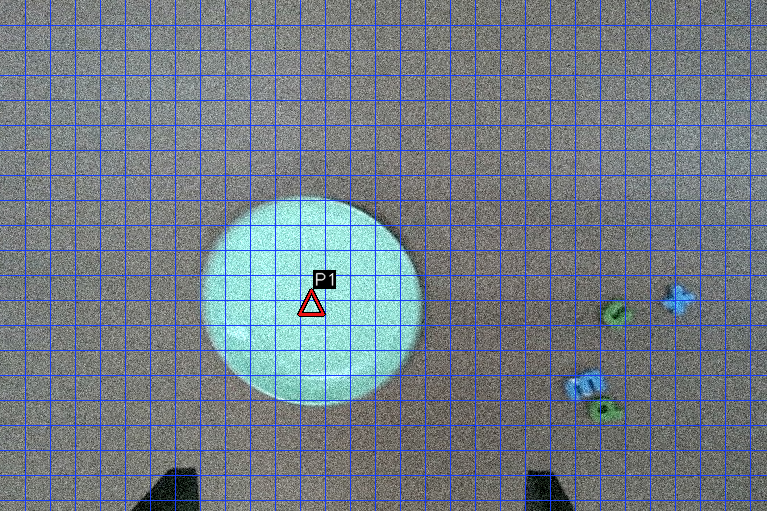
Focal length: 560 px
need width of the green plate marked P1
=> ~0.20 m
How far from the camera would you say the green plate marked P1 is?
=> ~0.54 m
